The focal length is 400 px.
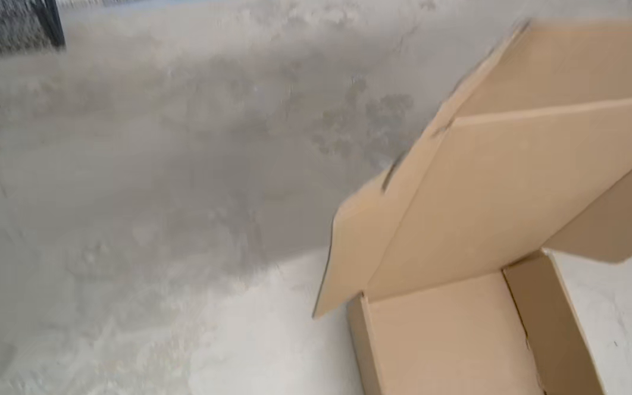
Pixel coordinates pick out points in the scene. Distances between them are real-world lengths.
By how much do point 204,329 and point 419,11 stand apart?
0.43 metres

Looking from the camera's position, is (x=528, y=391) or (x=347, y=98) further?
(x=347, y=98)

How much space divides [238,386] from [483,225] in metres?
0.20

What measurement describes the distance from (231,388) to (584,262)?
0.35 meters

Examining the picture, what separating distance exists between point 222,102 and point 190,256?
5.78 inches

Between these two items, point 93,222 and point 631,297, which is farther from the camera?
point 631,297

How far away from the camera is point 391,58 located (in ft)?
1.50

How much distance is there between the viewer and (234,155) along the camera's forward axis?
1.216 feet

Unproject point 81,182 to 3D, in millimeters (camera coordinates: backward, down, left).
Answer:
(-337, -11, 190)

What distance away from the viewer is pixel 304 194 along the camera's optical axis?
0.36m

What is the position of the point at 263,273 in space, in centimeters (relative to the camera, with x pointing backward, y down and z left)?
(-32.8, 5.8, 4.2)

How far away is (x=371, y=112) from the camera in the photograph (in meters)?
0.42

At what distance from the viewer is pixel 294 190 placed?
365 mm

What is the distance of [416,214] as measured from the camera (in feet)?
0.72

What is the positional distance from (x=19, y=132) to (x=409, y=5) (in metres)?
0.43

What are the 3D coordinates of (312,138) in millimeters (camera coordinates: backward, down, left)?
(-393, -54, 3)

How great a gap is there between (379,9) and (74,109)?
1.133 ft

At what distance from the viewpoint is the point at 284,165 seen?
1.229 ft

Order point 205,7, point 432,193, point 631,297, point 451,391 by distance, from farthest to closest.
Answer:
1. point 205,7
2. point 631,297
3. point 451,391
4. point 432,193

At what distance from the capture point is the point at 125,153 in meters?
0.35

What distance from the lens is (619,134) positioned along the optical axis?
0.18 meters

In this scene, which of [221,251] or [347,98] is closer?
[221,251]

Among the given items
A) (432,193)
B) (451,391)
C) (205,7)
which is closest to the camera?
(432,193)
